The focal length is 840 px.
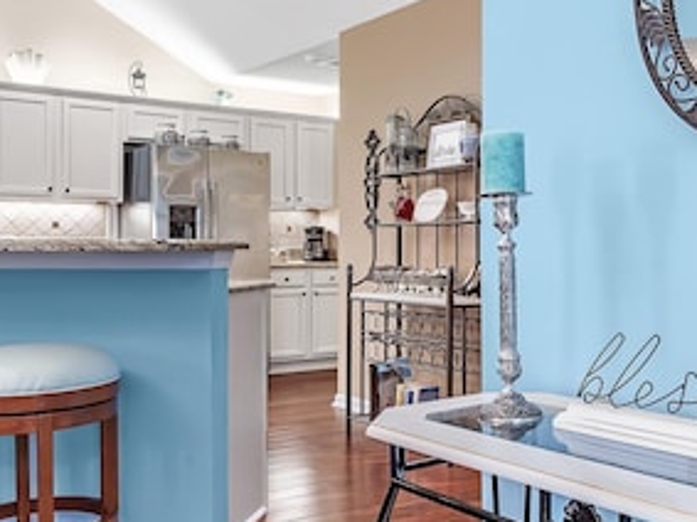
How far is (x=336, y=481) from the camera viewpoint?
3.93m

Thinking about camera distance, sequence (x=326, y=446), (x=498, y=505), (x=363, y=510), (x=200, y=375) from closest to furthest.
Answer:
(x=498, y=505) < (x=200, y=375) < (x=363, y=510) < (x=326, y=446)

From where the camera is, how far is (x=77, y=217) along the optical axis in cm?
703

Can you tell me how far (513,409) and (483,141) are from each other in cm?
51

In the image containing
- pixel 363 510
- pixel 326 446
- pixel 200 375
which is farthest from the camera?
pixel 326 446

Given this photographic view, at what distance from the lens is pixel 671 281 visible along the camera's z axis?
1.51 metres

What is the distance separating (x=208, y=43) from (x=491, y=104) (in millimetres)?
5373

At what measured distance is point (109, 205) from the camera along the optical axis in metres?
7.11

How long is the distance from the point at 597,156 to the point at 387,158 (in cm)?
358

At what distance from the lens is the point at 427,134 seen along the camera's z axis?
198 inches

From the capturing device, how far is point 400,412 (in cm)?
161

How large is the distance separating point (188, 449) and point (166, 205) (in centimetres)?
388

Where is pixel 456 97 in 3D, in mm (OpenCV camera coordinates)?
(636, -955, 4797)

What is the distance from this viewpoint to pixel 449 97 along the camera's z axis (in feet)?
15.8

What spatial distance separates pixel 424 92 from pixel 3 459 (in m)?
3.14

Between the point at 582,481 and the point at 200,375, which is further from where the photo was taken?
the point at 200,375

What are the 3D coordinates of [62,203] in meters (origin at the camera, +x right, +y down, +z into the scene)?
(-2.22, -0.47, 6.92)

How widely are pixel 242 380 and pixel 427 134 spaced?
2357 millimetres

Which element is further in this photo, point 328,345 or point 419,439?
point 328,345

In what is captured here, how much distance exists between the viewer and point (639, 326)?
62.2 inches

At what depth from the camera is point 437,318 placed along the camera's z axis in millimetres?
5008

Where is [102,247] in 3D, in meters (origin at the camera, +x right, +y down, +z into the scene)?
(-0.71, -0.05, 2.56)
